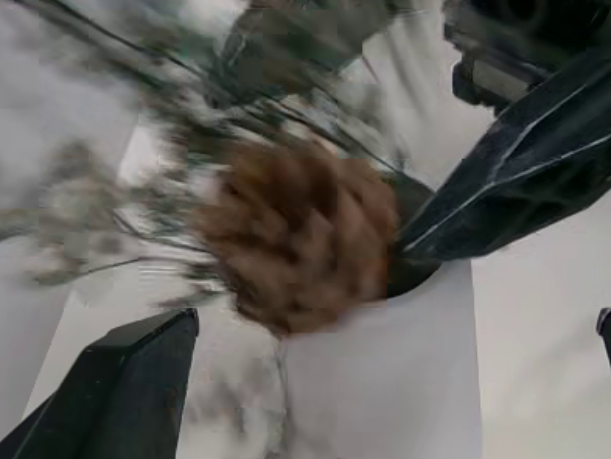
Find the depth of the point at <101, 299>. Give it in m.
roughly 0.352 meters
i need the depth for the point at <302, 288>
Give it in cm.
roughly 12.9 centimeters
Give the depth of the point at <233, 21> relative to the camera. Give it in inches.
roughly 5.2 inches
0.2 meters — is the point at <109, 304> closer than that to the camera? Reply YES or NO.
NO
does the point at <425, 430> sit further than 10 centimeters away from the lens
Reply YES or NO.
YES
